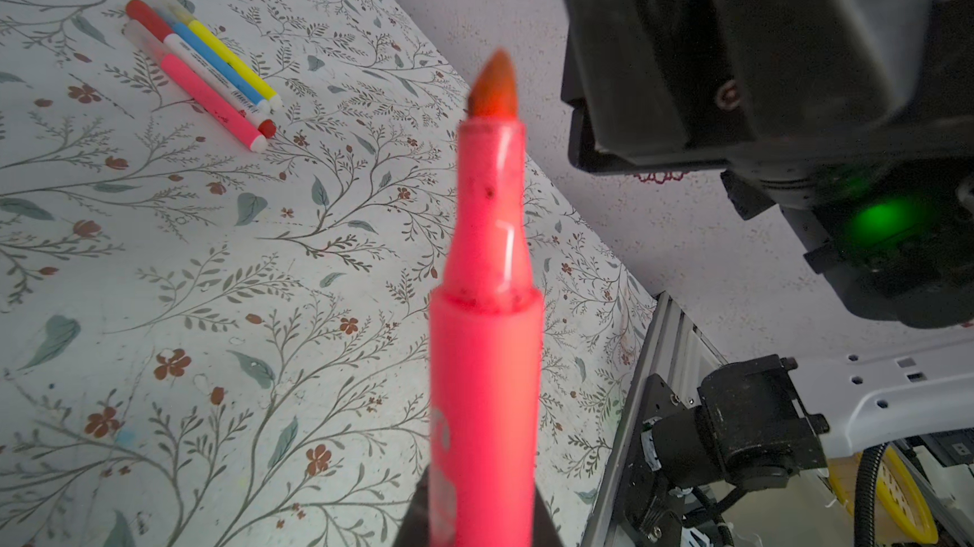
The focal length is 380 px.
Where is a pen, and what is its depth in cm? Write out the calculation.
Pixel: (136, 32)
Edges: (126, 24), (264, 149)
Size in the image = sqrt((264 - 126)^2 + (149 - 24)^2) = 186 px
Real size ≈ 14.9 cm
Distance = focal length * real size / size in the image = 380 * 14.9 / 186 = 30.4 cm
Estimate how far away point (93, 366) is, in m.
0.19
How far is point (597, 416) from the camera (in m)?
0.39
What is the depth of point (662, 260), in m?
0.63
